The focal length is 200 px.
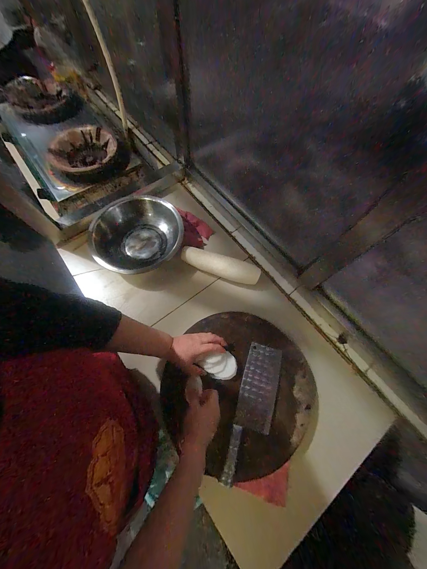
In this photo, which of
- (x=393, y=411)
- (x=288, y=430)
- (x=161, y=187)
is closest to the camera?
(x=288, y=430)

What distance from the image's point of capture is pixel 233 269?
606 mm

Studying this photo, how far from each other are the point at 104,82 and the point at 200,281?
881 millimetres

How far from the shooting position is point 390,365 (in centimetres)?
54.4

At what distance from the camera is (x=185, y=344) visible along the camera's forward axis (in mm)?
482

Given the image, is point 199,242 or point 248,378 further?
point 199,242

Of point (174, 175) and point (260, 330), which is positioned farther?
point (174, 175)

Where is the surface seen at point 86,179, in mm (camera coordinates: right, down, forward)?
(-469, -386, 724)

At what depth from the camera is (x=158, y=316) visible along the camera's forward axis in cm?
60.1

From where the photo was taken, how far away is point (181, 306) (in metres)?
0.615

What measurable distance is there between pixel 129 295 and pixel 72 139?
705mm

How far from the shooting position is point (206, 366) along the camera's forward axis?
49.0 cm

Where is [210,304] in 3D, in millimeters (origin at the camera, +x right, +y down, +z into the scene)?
(-10, 64, 624)

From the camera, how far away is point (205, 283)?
0.630 metres

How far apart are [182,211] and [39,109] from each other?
0.833m

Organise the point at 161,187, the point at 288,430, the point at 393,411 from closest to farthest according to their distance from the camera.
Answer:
the point at 288,430 → the point at 393,411 → the point at 161,187

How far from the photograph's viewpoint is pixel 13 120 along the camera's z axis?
0.871 meters

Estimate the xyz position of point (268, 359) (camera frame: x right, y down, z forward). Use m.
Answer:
(0.148, 0.202, 0.529)

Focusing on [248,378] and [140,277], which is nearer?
[248,378]

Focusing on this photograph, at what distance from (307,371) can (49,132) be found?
1.294 metres

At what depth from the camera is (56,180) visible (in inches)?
27.99

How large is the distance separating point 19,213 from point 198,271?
0.545 m

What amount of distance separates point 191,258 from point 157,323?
0.738 feet
